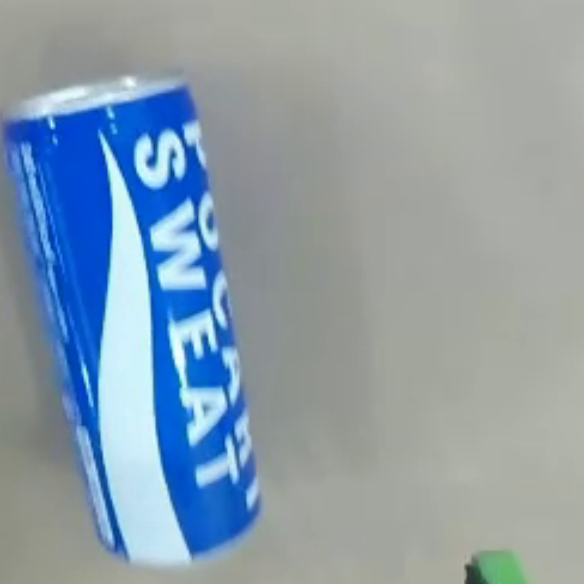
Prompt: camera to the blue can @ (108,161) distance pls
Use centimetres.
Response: 20.3

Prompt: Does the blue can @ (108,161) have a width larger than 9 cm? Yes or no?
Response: no

